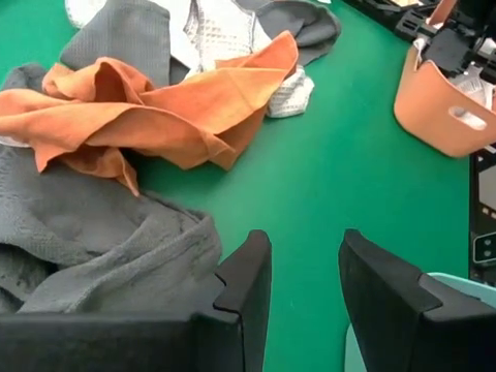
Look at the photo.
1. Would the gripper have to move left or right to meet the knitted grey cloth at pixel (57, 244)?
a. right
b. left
b
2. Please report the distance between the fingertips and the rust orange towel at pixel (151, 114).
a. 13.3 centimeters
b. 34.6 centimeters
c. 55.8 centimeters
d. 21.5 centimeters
d
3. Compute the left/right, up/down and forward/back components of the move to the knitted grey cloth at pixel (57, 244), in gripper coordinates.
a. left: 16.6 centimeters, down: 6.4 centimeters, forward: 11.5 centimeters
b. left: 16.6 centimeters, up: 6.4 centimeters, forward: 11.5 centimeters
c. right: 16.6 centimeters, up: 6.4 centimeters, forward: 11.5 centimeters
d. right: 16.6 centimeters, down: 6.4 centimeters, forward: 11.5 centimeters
a
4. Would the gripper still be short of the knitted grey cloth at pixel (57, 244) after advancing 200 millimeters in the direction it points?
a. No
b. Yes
a
